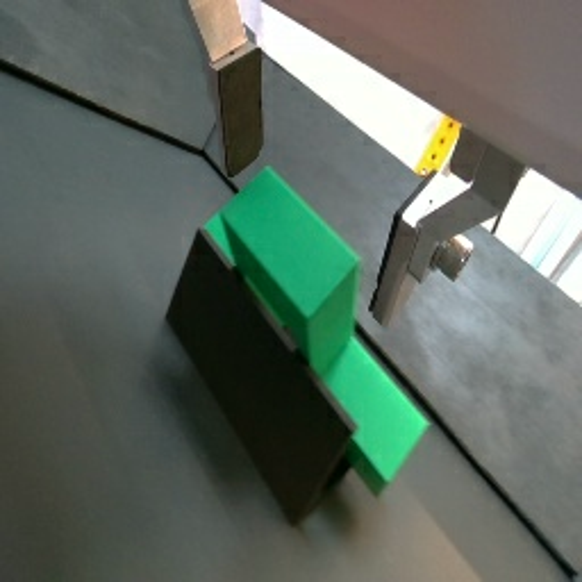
depth reading for the spot at pixel 230,474 (millimeters): 167
camera range to the spot at pixel 549,269 (millimeters): 469
nearer of the spot at pixel 210,28 and the spot at pixel 312,451: spot at pixel 210,28
the spot at pixel 328,280 distance to camera (millimeters): 145
d(the spot at pixel 328,280, the spot at pixel 549,269) (millimeters): 466
